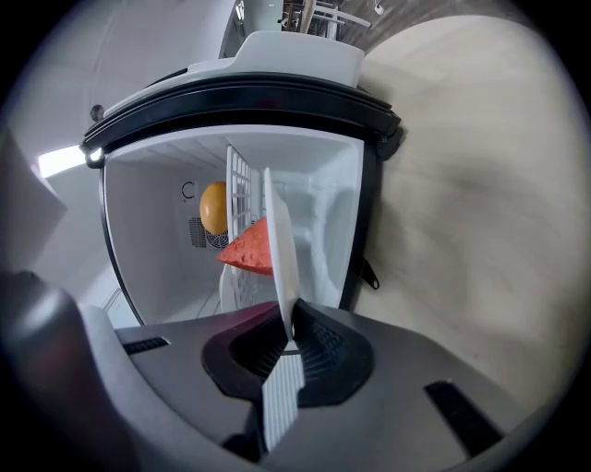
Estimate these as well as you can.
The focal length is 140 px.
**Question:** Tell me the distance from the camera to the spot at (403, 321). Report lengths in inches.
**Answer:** 5.5

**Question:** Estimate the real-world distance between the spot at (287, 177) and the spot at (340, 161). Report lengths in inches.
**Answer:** 7.1

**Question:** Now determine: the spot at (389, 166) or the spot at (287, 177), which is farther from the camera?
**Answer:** spot at (287, 177)

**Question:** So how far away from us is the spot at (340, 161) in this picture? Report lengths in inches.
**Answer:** 7.8

